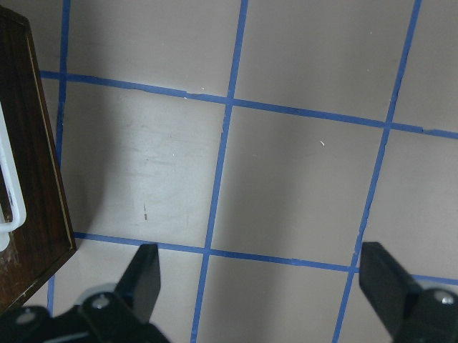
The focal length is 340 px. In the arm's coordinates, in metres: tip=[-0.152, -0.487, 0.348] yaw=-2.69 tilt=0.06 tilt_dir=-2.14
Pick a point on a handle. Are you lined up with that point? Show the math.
Handle: pixel (7, 161)
Where the gripper would land: (236, 156)
Offset right in the picture ≈ -0.229 m
Offset up in the picture ≈ 0.021 m
Picture right, in the arm's axes = (cos(yaw), sin(yaw)) = (cos(-2.69), sin(-2.69)) = (-0.900, -0.436)
Picture up, in the arm's axes = (-sin(yaw), cos(yaw)) = (0.436, -0.900)
Move = offset right · picture right + offset up · picture up = -0.229 · (-0.900, -0.436) + 0.021 · (0.436, -0.900) = (0.215, 0.081) m
Target = tip + move = (-0.152, -0.487) + (0.215, 0.081) = (0.063, -0.406) m
Distance to move = √(0.215² + 0.081²) = 0.230 m
Lined up (within 0.02 m)? 0.230 ≥ 0.02, so no
